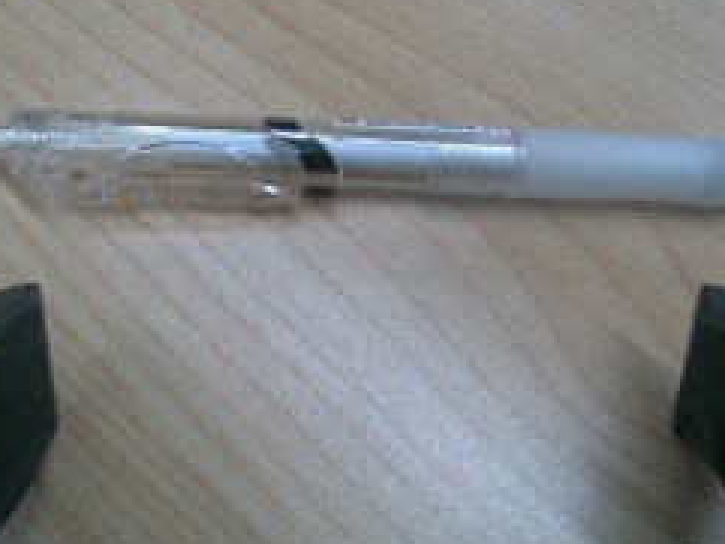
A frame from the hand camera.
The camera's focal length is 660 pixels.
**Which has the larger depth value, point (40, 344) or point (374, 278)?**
Point (374, 278).

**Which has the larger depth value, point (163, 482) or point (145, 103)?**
Point (145, 103).

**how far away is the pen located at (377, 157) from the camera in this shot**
Approx. 10.9 centimetres.

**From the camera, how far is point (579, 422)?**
Approx. 10.0 centimetres.

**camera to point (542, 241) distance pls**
Approx. 11.4 centimetres.

